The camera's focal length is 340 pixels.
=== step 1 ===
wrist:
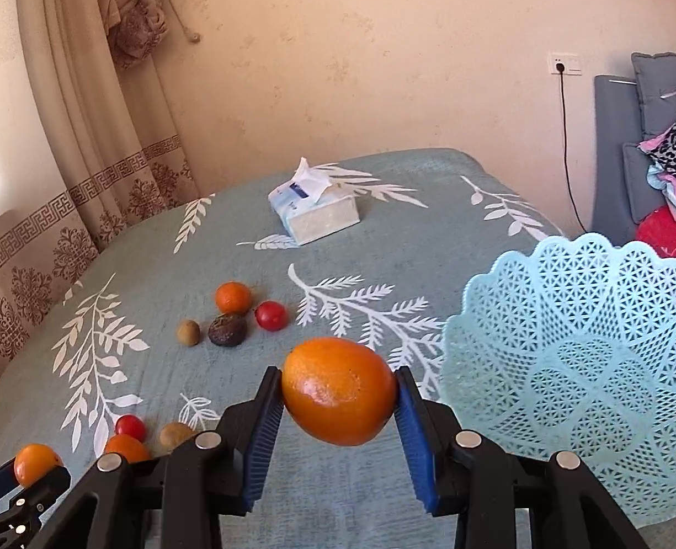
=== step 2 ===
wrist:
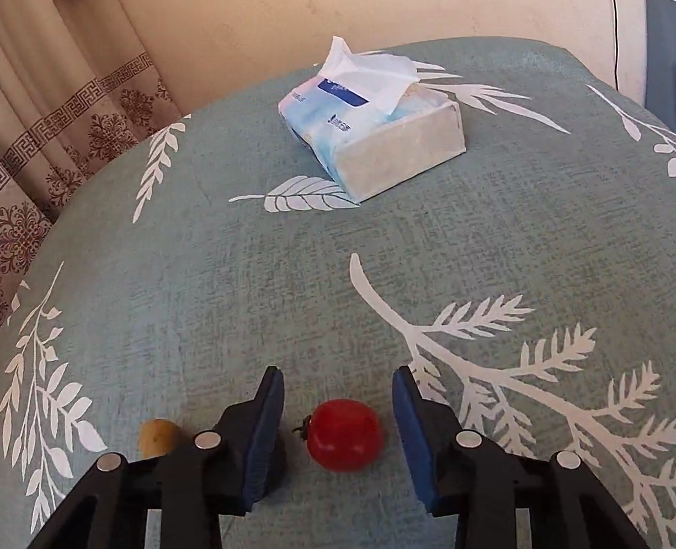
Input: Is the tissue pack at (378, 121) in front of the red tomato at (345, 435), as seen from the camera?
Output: No.
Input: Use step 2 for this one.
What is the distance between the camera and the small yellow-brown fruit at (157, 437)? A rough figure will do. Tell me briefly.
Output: 13 centimetres or so.
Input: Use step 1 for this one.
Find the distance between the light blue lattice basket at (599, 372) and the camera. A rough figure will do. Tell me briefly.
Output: It's roughly 18 centimetres from the lens.
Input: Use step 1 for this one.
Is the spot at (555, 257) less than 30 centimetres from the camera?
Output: Yes.
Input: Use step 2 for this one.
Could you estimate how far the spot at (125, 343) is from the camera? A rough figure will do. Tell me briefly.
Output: 20 centimetres from the camera.
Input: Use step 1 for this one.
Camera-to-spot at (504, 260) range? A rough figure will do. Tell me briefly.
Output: About 23 centimetres from the camera.
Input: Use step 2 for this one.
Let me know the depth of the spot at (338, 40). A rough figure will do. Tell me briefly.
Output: Approximately 23 centimetres.
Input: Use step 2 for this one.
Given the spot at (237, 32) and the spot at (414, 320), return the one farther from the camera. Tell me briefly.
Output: The spot at (237, 32) is the farther one.
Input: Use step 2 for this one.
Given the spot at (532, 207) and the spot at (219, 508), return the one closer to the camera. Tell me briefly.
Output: Going with the spot at (219, 508).
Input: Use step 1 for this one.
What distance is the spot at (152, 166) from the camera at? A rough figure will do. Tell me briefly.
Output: Around 107 centimetres.
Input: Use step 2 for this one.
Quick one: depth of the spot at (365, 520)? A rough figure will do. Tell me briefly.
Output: 11 centimetres.
